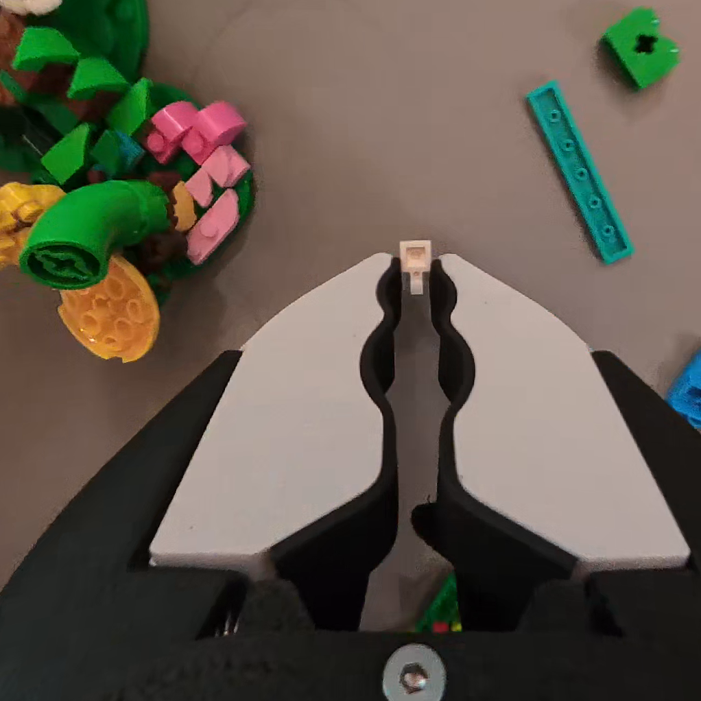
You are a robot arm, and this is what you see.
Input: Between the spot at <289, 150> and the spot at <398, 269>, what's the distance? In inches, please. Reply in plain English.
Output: Just about 2.3 inches.
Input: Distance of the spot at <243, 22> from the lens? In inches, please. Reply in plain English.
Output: It's 5.7 inches away.
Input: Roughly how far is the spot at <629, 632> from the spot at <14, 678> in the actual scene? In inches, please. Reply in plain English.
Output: I'd say 2.4 inches.
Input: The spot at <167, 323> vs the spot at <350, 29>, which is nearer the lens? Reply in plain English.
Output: Going with the spot at <350, 29>.
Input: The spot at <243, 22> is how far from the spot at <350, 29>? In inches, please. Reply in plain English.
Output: Approximately 1.2 inches.
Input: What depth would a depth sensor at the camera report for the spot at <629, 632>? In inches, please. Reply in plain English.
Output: It's about 2.2 inches away.
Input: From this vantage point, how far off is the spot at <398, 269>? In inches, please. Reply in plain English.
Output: I'd say 4.7 inches.
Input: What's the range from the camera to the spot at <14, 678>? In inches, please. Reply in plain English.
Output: It's about 2.4 inches away.
